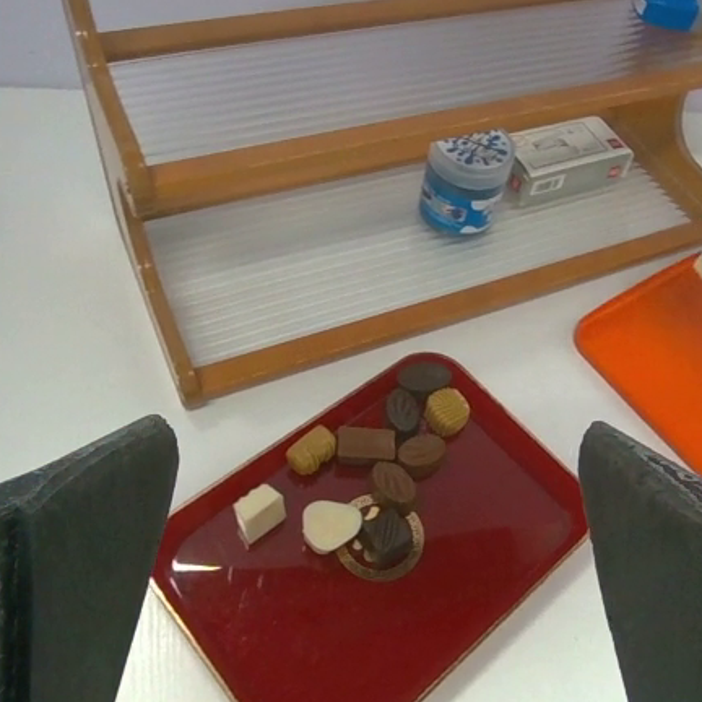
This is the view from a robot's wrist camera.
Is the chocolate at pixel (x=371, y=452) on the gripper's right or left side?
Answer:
left
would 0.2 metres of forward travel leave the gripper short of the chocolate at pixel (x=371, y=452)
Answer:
no
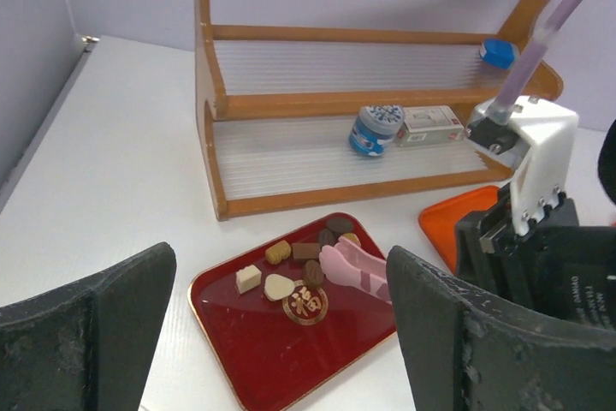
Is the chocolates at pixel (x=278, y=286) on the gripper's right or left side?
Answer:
left
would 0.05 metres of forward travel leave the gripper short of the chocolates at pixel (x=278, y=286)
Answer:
yes
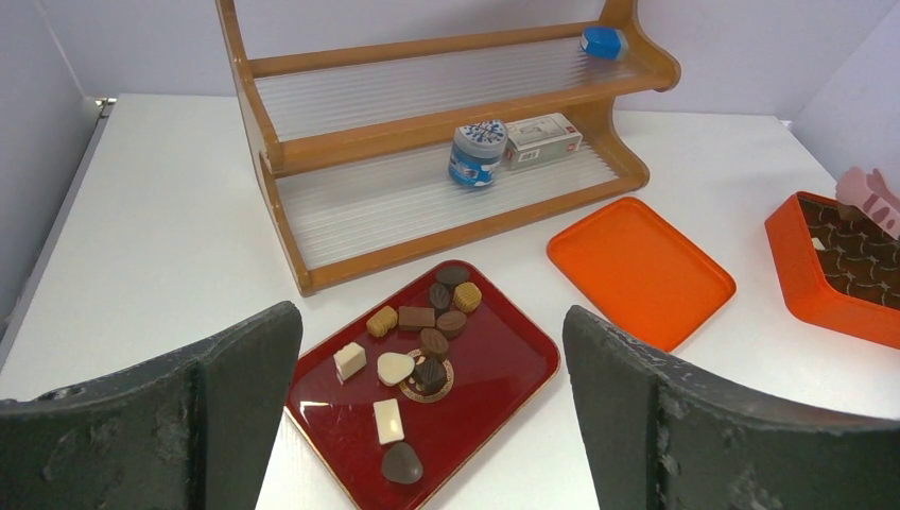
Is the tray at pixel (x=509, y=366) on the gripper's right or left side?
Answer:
right
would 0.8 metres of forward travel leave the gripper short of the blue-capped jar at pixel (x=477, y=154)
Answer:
no
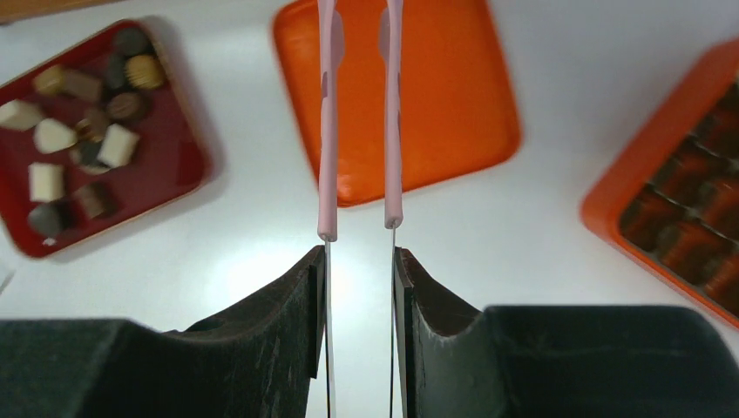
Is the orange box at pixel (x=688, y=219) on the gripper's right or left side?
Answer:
right
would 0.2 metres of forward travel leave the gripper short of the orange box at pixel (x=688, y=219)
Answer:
no
